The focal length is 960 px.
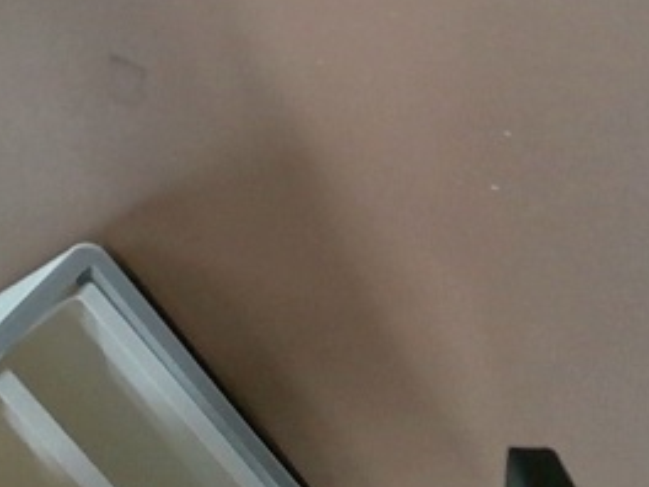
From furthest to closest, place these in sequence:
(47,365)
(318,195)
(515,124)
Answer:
(47,365), (318,195), (515,124)

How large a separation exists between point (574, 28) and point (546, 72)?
20 millimetres

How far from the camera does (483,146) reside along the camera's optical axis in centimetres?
37.3

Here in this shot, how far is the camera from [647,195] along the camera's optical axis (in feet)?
1.165

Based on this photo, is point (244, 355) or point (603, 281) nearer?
point (603, 281)

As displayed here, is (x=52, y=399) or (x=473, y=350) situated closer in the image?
(x=473, y=350)

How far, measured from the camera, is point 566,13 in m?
0.328

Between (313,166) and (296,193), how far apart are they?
0.019 meters

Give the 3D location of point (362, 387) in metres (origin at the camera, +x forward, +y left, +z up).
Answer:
(0.481, -0.018, -0.070)

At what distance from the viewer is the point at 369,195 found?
0.411m

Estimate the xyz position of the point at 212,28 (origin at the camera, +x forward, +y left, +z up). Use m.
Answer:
(0.397, 0.048, 0.092)

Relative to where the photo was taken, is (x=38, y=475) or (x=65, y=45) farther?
(x=38, y=475)

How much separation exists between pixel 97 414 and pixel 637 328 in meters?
0.292

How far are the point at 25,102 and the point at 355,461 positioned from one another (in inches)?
9.93

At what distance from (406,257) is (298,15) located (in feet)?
0.381

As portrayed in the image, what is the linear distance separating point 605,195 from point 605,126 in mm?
29

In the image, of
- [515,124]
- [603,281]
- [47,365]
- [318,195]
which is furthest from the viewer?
[47,365]

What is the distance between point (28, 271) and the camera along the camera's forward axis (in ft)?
1.807

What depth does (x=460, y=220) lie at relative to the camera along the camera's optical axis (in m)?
0.397

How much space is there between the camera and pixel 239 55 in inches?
15.72

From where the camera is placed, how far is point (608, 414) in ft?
1.382

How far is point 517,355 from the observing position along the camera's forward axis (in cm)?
42.5

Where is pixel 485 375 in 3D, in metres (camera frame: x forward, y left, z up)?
(0.440, -0.072, -0.058)
